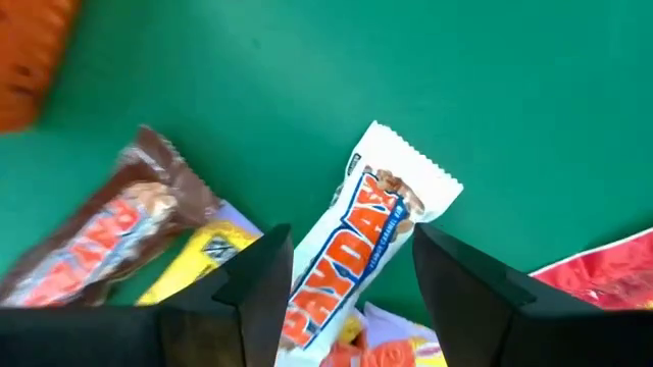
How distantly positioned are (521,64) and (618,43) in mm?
41

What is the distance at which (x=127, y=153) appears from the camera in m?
0.124

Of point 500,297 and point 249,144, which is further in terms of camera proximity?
point 249,144

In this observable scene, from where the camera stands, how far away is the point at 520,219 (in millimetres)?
136

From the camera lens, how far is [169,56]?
130 mm

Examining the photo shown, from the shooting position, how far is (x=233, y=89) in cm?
13.1

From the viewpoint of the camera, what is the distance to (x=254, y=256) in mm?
77

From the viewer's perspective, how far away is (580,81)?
0.440 feet

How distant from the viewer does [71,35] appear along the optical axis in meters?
0.128

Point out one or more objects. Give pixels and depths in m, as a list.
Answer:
- brown bar [112,240]: 0.113 m

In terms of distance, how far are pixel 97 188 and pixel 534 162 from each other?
0.178m

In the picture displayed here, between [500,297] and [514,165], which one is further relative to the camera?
[514,165]

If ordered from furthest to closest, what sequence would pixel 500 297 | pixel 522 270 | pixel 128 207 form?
pixel 522 270
pixel 128 207
pixel 500 297

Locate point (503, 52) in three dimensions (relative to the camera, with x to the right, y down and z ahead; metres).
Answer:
(0.072, -0.053, 0.133)

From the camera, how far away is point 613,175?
136 mm

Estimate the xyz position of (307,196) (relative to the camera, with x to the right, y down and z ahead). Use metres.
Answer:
(-0.007, 0.006, 0.134)

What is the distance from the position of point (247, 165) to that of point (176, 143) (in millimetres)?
30

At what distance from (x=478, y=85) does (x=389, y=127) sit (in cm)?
4.0
